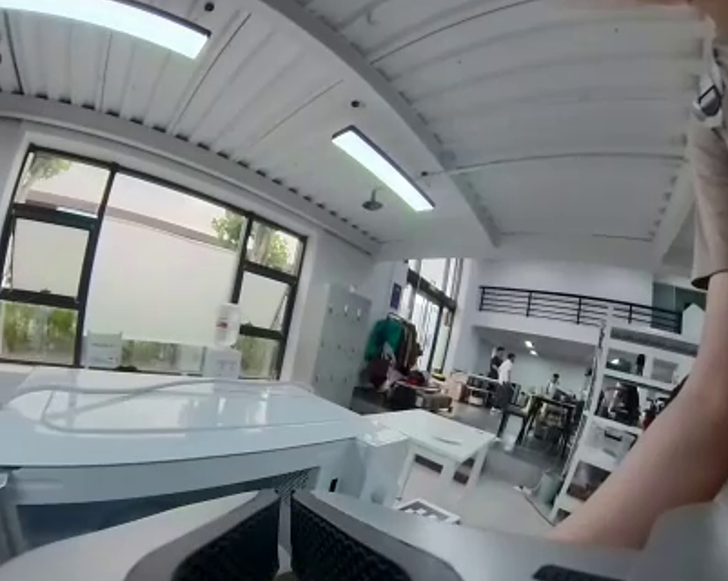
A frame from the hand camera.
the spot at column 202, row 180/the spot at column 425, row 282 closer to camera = spot at column 202, row 180
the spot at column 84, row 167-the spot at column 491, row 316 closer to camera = spot at column 84, row 167
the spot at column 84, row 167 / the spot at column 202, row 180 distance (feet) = 4.2
